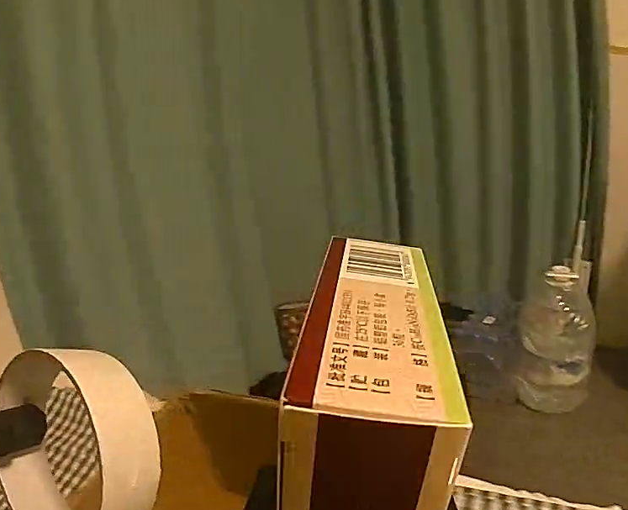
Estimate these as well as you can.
So which is further, the spot at pixel x=205, y=474 or the spot at pixel x=370, y=100? the spot at pixel x=370, y=100
Is it the case that the spot at pixel x=558, y=380 lies farther from the camera than the spot at pixel x=424, y=130? Reply YES or NO. NO
For this image, determine the depth of the spot at pixel x=614, y=49. No need to be exact. 5 feet
Camera-to-spot at pixel x=514, y=312 range? No need to be exact. 5 feet
Estimate the real-world distance between the spot at pixel x=205, y=474 and the spot at pixel x=370, y=100. No need to be exact. 6 feet
What's the depth to the spot at pixel x=586, y=431? No need to be exact. 4 feet
I want to know how far the spot at pixel x=424, y=130 is from the spot at pixel x=558, y=380. No need to be exact. 3 feet
